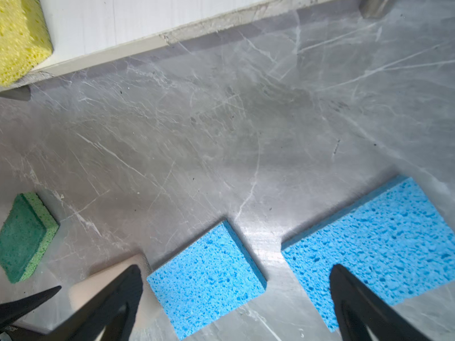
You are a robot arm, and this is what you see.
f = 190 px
Query: Tell me whether the dark green sponge at x=24, y=239 sits left of the fingers.
Options: Yes | No
Result: Yes
